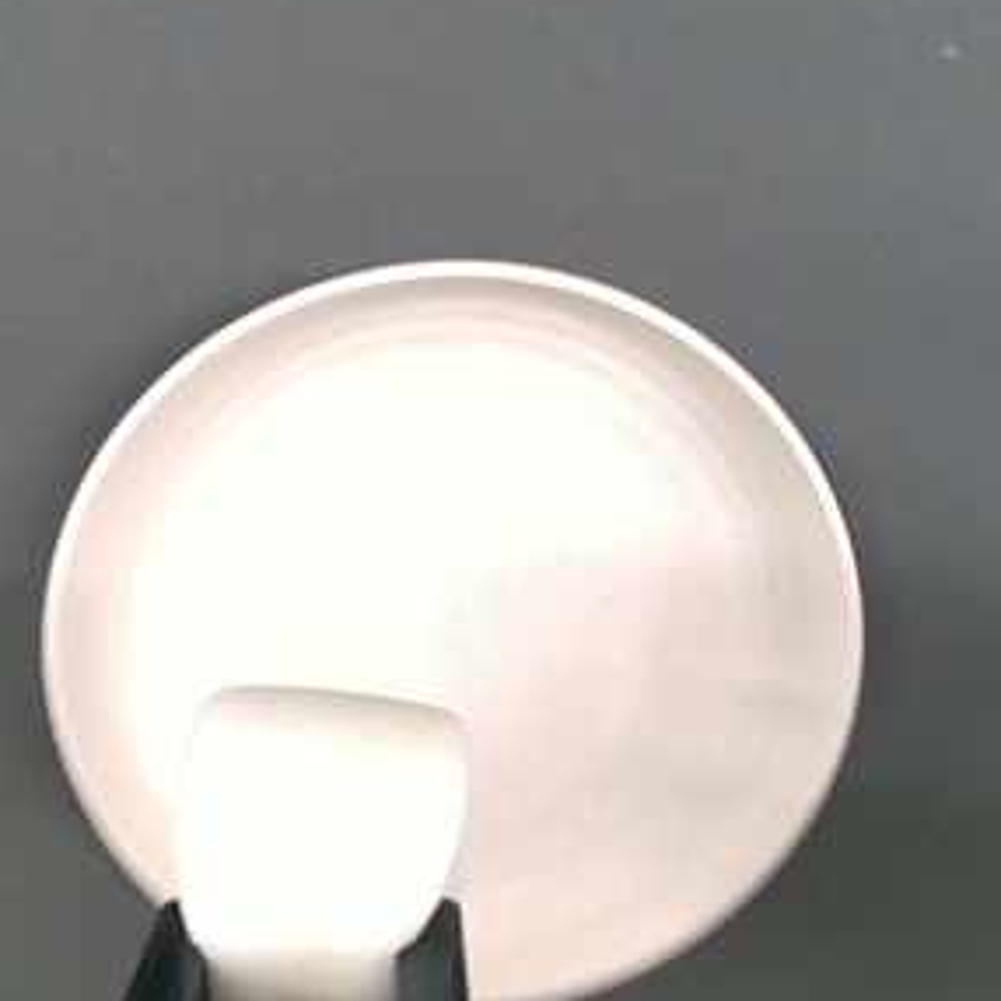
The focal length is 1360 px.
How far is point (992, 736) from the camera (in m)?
0.360
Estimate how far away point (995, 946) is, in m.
0.380
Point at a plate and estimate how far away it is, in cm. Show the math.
Location: (484, 491)
Edges: (79, 490), (841, 750)
Apparent size = √((841 - 79)² + (750 - 490)²) = 805 px
True size ≈ 19.5 cm
Distance = focal length · true size / apparent size = 1360 · 19.5 / 805 = 32.9 cm
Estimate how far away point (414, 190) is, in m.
0.318
